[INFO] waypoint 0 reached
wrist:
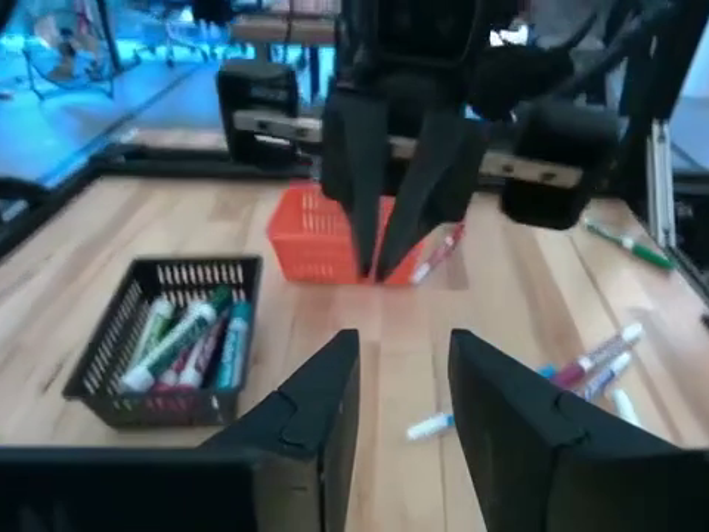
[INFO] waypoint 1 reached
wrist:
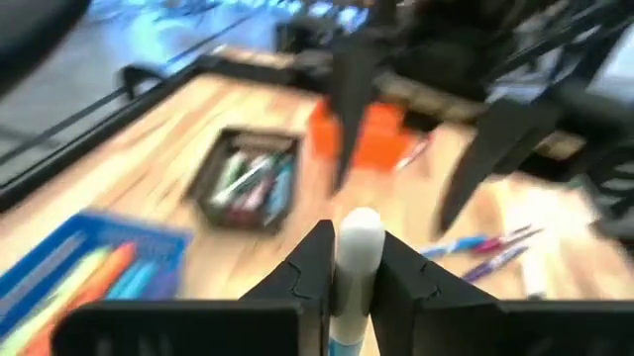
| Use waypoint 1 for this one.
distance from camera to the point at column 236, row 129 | 44 centimetres |
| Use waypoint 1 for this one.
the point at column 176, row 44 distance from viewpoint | 338 centimetres |
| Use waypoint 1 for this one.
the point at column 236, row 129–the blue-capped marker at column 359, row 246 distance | 39 centimetres |
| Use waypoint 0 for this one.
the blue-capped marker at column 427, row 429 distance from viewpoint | 33 centimetres |
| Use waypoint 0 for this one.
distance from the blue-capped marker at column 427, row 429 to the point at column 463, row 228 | 29 centimetres |
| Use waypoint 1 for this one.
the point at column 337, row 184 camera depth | 15 centimetres |
